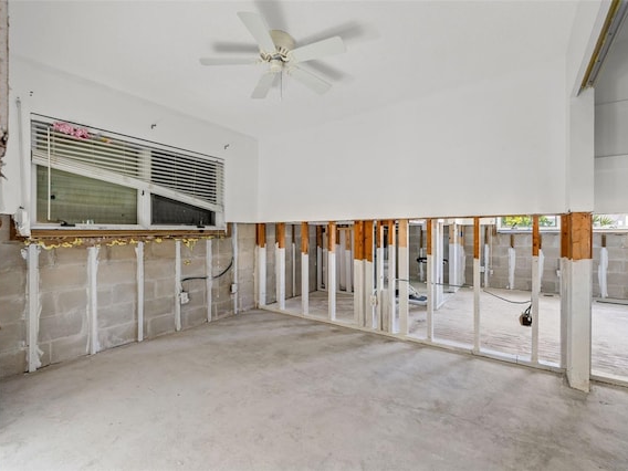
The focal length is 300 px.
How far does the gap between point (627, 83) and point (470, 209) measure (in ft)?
4.73

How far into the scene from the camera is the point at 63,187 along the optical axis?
2733 millimetres

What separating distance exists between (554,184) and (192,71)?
324cm

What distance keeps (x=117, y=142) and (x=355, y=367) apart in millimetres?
3182

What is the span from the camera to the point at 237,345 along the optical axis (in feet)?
10.3

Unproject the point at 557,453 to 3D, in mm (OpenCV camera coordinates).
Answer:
(1335, 1197, 1695)

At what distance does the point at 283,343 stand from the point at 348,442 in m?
1.58

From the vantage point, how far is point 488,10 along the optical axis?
78.2 inches

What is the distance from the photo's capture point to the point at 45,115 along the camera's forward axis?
2525mm

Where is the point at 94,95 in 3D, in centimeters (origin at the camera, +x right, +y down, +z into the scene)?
(-206, -131, 280)

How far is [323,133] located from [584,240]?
9.23 feet

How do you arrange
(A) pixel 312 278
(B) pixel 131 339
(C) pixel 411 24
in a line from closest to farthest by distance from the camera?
(C) pixel 411 24 < (B) pixel 131 339 < (A) pixel 312 278

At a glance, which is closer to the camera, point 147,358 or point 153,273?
point 147,358

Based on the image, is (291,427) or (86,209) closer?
(291,427)

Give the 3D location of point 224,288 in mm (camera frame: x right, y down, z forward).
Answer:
(-1224, 719, 4133)

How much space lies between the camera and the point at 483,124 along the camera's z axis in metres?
2.86

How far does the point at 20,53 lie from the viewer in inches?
91.3

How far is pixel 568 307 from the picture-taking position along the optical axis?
2.44m

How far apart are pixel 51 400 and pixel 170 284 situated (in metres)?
1.52

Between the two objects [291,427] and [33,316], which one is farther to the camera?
[33,316]

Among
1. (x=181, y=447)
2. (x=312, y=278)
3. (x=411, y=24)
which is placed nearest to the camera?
(x=181, y=447)

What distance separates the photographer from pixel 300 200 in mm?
4122

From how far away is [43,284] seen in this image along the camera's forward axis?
8.41 feet
